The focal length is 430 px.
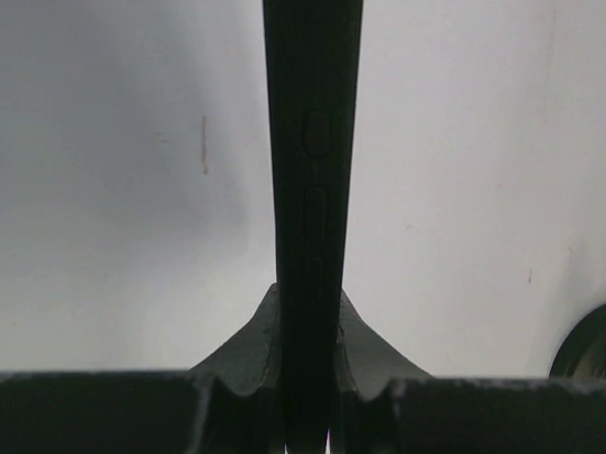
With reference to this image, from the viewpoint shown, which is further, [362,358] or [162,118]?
[162,118]

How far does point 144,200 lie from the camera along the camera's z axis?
0.187 m

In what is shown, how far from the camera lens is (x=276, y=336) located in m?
0.096

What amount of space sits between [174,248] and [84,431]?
17.1cm

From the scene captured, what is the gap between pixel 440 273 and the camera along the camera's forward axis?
0.262 metres

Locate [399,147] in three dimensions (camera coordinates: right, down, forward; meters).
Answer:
(0.051, -0.042, 0.228)

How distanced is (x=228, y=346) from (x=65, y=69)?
0.442 feet

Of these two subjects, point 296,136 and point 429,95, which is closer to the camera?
point 296,136

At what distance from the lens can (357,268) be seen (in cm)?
23.8

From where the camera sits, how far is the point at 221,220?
20.2cm

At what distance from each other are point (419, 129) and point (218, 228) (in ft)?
0.387

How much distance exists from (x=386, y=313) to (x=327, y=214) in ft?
0.650

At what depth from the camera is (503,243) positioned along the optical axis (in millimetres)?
276

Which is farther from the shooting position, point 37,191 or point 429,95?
point 429,95

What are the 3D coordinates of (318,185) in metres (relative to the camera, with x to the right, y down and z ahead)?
(0.002, -0.006, 0.067)

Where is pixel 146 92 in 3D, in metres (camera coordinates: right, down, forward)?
(-0.063, -0.054, 0.177)

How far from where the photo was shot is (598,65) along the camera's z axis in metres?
0.267

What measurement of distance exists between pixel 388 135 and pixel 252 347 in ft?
0.534

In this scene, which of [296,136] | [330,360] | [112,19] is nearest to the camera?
[296,136]

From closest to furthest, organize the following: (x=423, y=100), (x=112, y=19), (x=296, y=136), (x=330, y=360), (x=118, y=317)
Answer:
(x=296, y=136) < (x=330, y=360) < (x=112, y=19) < (x=118, y=317) < (x=423, y=100)

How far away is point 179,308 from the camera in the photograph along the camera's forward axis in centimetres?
20.6

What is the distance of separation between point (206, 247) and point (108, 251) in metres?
0.042

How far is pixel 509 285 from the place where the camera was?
0.947ft
